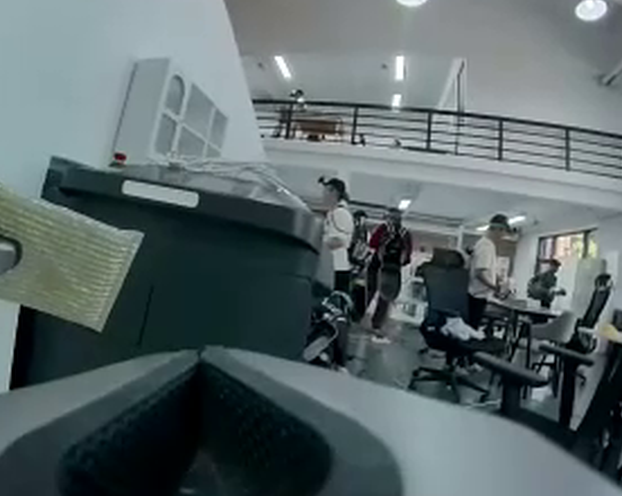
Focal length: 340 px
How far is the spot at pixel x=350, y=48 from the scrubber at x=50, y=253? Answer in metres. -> It's about 5.81 m.
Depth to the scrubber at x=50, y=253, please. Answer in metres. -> About 0.18 m.
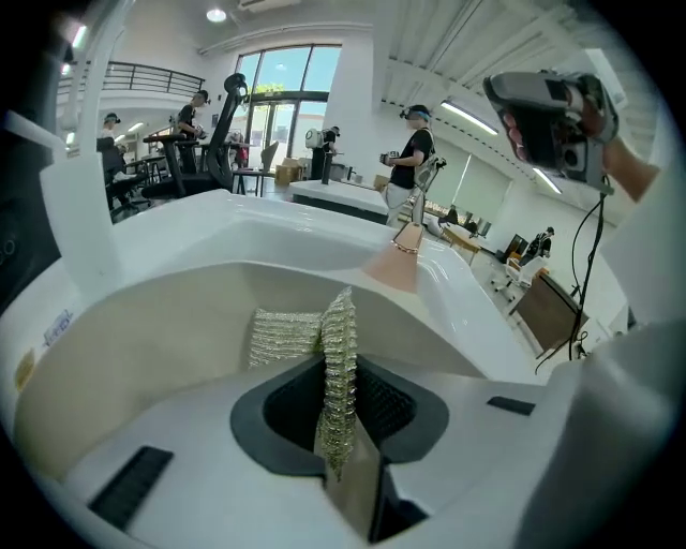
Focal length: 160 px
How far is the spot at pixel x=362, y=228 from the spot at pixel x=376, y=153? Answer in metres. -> It's about 4.37 m.
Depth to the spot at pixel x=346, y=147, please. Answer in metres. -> About 3.37 m.
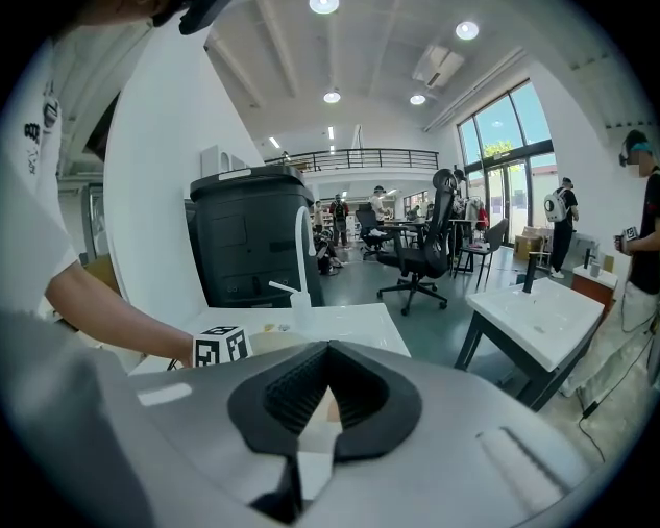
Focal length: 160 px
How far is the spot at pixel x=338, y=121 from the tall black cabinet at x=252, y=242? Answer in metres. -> It's about 5.91 m.
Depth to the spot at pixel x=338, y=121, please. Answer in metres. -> About 4.17 m.
